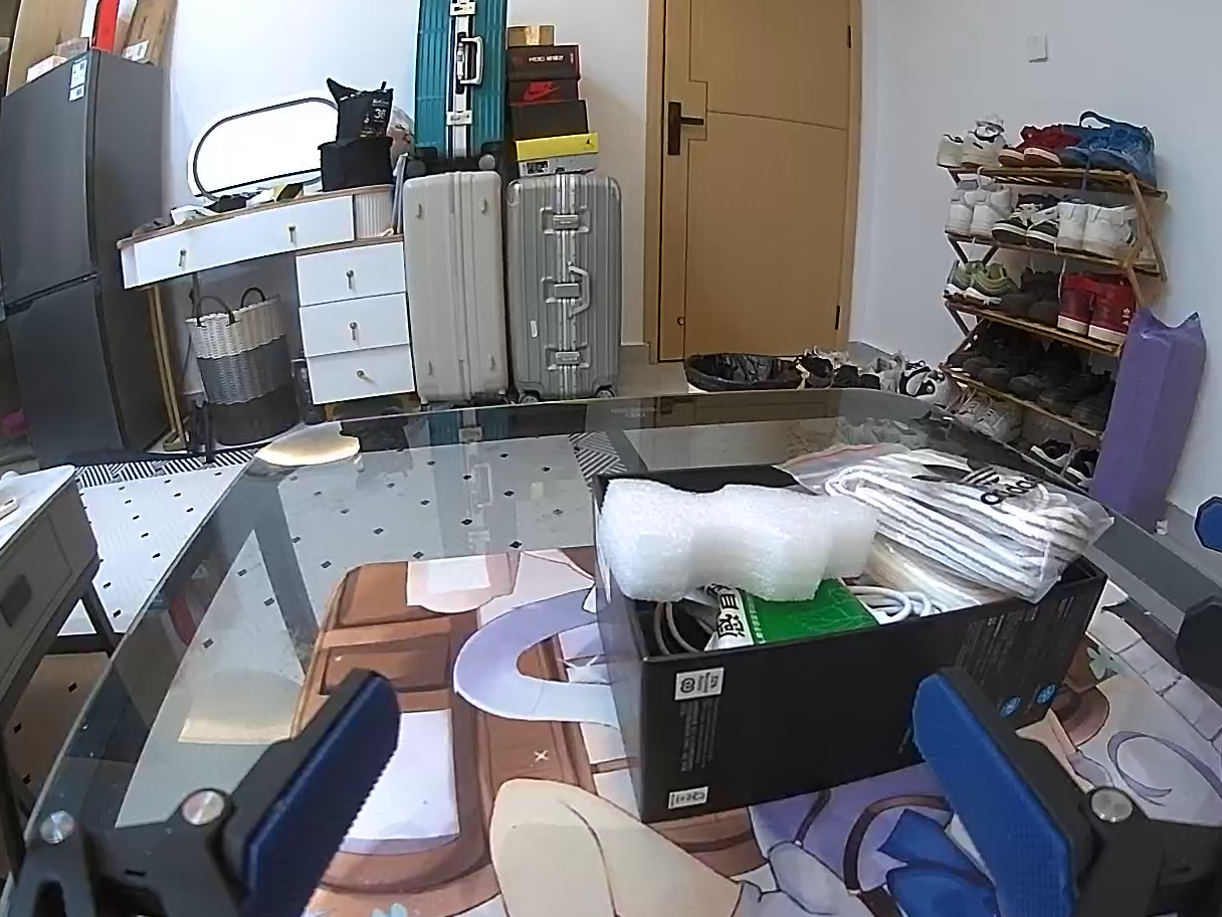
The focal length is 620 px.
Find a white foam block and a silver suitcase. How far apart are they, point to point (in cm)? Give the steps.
White foam block: at (776, 544), depth ≈ 18.8 cm
Silver suitcase: at (564, 221), depth ≈ 166.3 cm
Offset across the image ≈ 86.6 cm
Depth offset = 166.3 - 18.8 = 147.5 cm
Total distance = √(offset across the image² + depth offset²) = √(86.6² + 147.5²) = 171.0 cm
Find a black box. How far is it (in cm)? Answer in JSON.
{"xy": [721, 730], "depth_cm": 17.0}
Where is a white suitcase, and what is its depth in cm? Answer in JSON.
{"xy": [452, 212], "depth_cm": 157.4}
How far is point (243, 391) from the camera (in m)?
1.618
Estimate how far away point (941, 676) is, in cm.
10.2
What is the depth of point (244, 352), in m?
1.573
